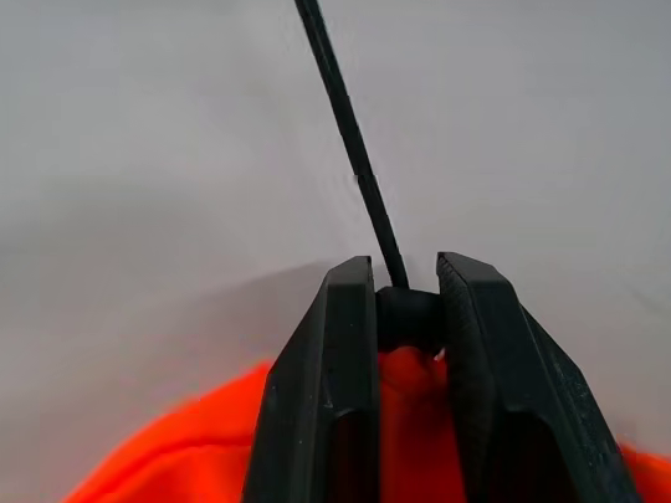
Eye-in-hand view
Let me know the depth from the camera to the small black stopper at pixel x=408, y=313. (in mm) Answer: 88
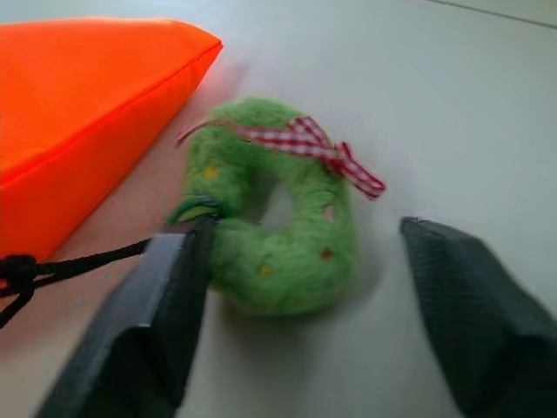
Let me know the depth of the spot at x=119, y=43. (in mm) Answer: 134
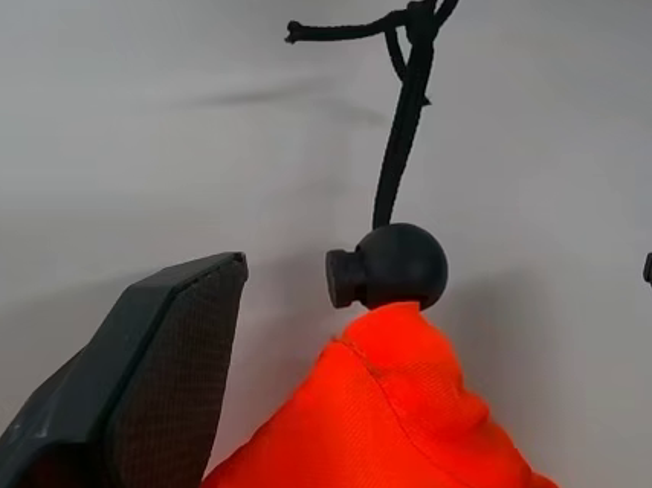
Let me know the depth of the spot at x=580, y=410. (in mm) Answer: 101
